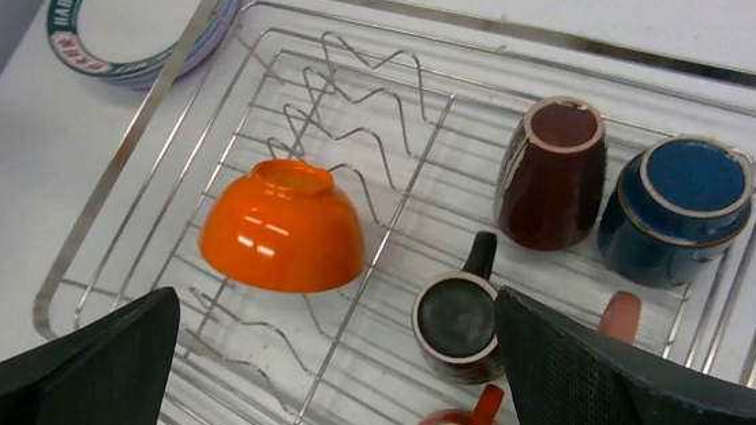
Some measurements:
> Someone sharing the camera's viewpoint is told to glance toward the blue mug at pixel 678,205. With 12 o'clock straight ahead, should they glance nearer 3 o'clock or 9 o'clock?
3 o'clock
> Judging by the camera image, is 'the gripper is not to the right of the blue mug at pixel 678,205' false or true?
True
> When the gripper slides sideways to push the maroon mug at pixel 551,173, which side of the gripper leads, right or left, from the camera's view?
Right
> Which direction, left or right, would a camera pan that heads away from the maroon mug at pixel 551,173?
Left
